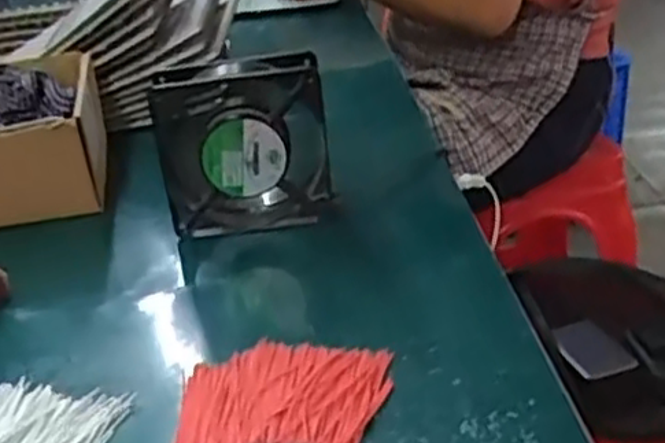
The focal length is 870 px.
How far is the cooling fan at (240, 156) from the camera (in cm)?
61.5
